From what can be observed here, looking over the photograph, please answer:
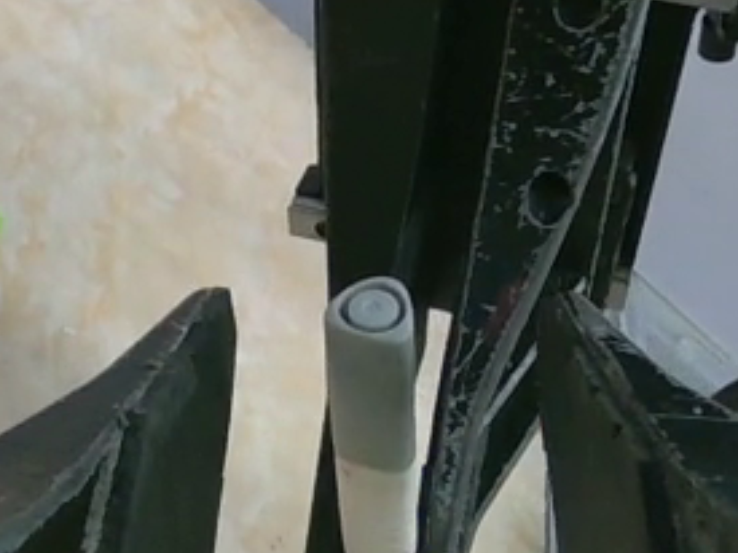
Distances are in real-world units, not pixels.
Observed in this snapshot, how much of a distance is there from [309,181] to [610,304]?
0.075 meters

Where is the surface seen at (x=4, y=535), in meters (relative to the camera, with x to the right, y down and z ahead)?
(-0.023, 0.016, 0.069)

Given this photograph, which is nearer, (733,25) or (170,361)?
(170,361)

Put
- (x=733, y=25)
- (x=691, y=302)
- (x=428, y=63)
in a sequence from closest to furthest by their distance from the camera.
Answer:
(x=428, y=63), (x=733, y=25), (x=691, y=302)

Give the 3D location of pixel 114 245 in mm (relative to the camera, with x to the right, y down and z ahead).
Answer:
(-102, -13, 424)

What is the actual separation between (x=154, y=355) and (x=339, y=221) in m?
0.075

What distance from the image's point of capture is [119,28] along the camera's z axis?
1.678 feet

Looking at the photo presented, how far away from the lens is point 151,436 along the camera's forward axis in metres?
0.098

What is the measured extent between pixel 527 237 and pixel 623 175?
37 mm

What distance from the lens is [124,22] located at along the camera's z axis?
0.518 meters

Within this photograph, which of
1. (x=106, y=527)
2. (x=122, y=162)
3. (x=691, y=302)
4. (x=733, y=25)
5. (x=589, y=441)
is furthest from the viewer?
(x=691, y=302)

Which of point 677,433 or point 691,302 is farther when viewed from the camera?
point 691,302

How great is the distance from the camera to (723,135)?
27.69 inches

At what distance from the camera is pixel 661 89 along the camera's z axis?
0.201 metres

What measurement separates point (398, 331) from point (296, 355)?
1.064 ft

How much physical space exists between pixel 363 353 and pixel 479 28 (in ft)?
0.218

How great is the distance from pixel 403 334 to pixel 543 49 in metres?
0.058

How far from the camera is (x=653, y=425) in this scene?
95 millimetres

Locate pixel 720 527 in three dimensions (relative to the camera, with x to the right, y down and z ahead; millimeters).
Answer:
(23, 16, 70)

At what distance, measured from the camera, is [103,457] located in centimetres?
8.9

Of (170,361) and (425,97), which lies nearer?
(170,361)

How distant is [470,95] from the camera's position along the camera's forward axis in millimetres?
182

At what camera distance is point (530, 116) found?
174mm
